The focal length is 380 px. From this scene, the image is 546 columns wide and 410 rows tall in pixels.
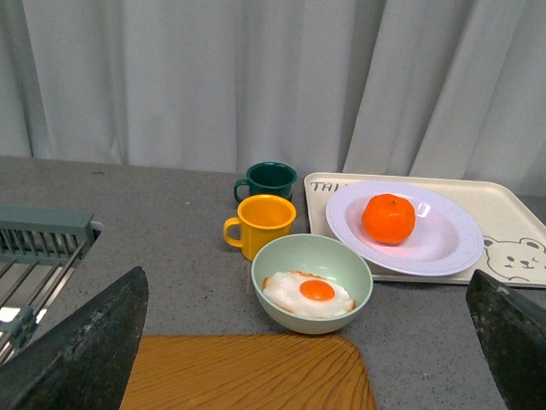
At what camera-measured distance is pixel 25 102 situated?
2.263ft

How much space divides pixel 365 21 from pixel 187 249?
43.1cm

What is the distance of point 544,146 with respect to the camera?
0.666 m

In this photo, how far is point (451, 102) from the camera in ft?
2.037

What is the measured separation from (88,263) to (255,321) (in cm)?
24.2

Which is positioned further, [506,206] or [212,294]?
[506,206]

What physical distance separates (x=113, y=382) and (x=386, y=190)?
0.606m

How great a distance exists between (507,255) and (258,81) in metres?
0.469

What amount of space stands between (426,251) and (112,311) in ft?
1.793

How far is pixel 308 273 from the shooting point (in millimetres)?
478

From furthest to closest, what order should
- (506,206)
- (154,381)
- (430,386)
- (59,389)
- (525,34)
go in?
1. (506,206)
2. (525,34)
3. (430,386)
4. (154,381)
5. (59,389)

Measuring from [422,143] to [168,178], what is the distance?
45.6 cm

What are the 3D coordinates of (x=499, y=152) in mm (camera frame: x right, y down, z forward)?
(404, -94, 684)

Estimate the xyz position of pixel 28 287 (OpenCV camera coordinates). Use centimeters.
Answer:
(-34.9, 11.8, 53.7)

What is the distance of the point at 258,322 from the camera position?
0.428 m

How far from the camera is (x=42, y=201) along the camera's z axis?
0.624 m

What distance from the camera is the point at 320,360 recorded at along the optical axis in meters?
0.377

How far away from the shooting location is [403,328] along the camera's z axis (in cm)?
43.9

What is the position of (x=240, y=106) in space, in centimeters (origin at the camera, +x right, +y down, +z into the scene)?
(-5.7, -17.1, 66.6)

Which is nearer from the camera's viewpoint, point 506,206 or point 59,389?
point 59,389

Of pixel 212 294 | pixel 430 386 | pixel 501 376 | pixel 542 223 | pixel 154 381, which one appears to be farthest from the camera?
pixel 542 223

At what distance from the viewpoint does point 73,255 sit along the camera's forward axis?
56.7cm

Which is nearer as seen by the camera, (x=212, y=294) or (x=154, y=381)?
(x=154, y=381)
